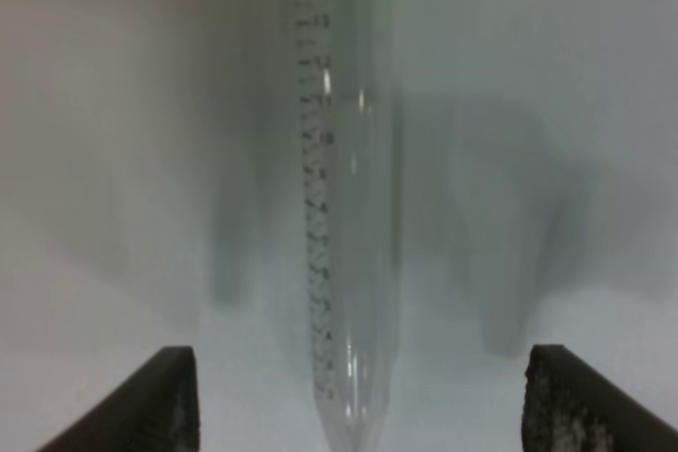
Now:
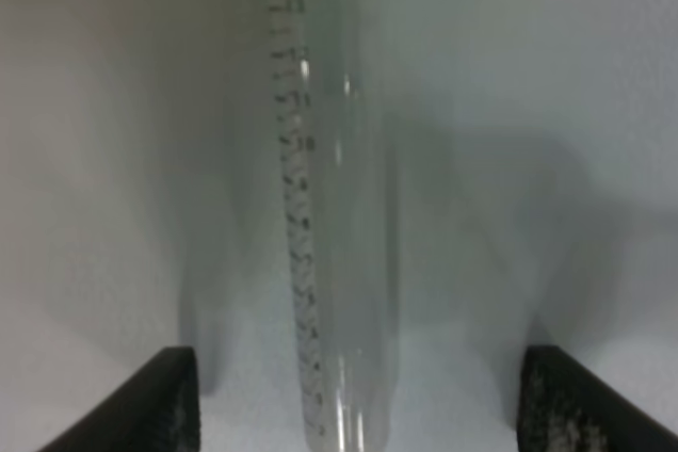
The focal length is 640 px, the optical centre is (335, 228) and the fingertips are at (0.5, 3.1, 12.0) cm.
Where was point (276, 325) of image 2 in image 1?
[289, 286]
